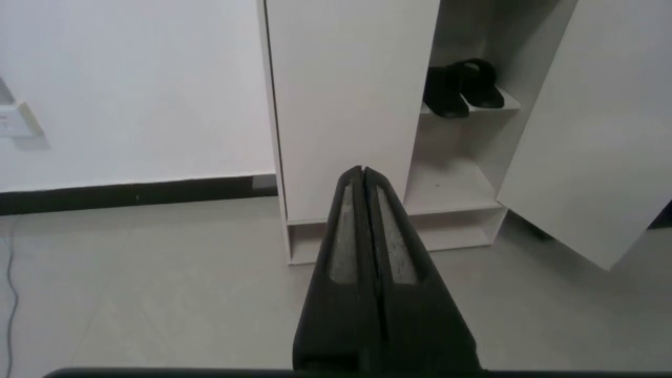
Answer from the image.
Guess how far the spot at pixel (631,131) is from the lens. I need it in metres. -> 0.610 m.
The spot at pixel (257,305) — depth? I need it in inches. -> 33.7 in.
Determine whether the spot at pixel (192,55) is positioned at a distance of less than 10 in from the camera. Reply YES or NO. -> NO.
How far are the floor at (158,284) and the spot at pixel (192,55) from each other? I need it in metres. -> 0.590 m.
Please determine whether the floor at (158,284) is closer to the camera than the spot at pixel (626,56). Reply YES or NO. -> NO.
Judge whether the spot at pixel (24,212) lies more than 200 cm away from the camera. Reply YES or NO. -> NO.
